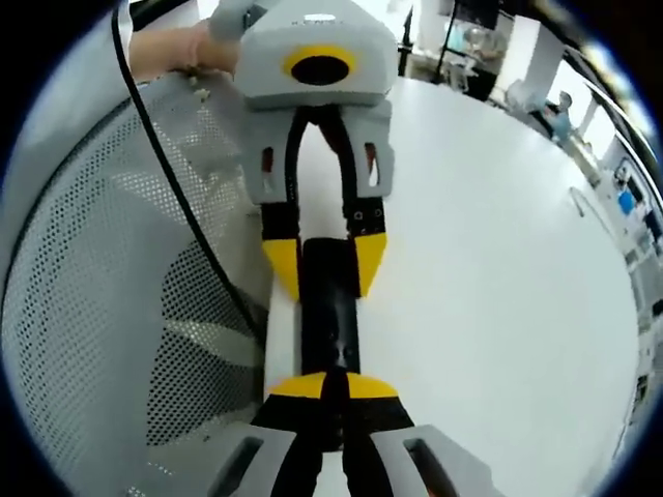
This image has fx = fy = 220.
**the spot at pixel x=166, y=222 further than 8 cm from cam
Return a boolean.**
True

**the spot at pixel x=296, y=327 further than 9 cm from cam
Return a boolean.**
True

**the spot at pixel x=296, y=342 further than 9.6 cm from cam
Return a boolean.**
True

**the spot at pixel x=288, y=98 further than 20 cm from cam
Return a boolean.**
False

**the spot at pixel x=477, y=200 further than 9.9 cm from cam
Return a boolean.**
True

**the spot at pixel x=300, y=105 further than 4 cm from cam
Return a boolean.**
True

